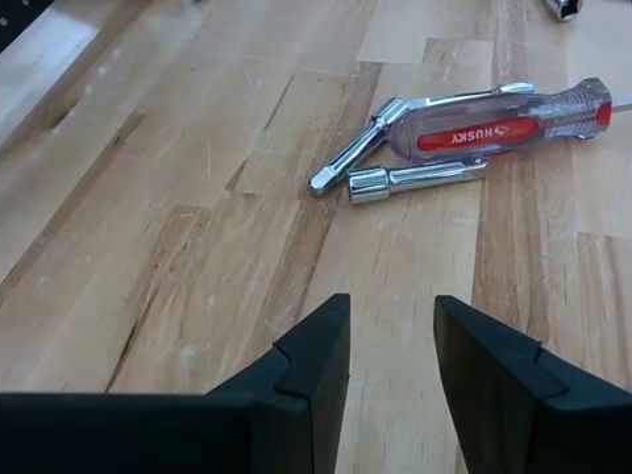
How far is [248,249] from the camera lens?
0.208 m

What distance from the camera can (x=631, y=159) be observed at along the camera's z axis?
0.664 feet

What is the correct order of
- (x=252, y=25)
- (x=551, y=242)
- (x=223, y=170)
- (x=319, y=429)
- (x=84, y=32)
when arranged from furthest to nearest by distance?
(x=84, y=32), (x=252, y=25), (x=223, y=170), (x=551, y=242), (x=319, y=429)

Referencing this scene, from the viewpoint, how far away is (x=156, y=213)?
0.230 m

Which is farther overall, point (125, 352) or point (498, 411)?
point (125, 352)

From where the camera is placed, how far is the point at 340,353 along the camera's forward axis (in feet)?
0.272

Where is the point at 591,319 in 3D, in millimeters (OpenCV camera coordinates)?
(111, 33, 161)

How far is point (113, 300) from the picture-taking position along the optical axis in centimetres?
20.3

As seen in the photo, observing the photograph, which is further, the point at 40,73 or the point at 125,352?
the point at 40,73

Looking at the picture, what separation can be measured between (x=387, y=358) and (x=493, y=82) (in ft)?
0.602

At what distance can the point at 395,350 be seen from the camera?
16.8 cm

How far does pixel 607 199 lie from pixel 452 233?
7.8 centimetres

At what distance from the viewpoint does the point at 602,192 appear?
194 mm

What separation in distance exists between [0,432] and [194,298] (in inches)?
6.38

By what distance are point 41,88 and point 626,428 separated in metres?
0.374

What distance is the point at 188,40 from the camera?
325 millimetres

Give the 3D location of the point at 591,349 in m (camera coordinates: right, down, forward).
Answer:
(0.107, 0.044, 0.155)

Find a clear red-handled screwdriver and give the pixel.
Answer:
(506,121)
